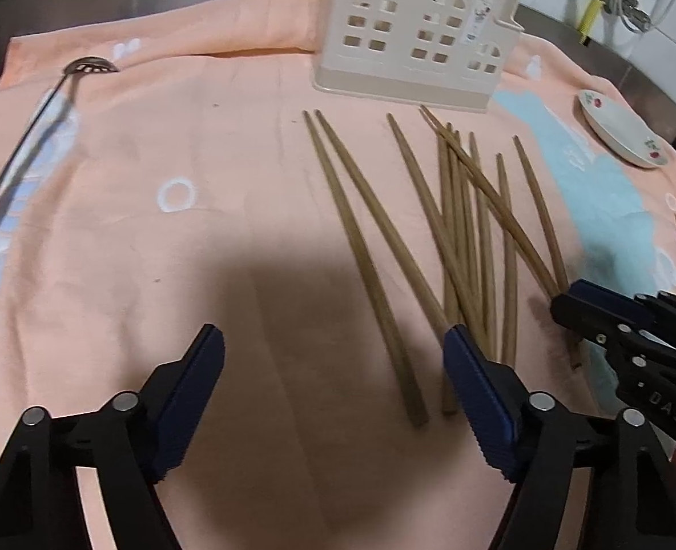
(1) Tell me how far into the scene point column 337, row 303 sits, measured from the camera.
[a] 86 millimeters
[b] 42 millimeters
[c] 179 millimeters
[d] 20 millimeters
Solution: [c] 179 millimeters
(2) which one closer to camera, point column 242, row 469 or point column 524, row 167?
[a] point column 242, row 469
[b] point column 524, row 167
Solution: [a] point column 242, row 469
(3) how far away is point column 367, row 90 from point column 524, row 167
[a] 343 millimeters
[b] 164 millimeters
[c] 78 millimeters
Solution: [b] 164 millimeters
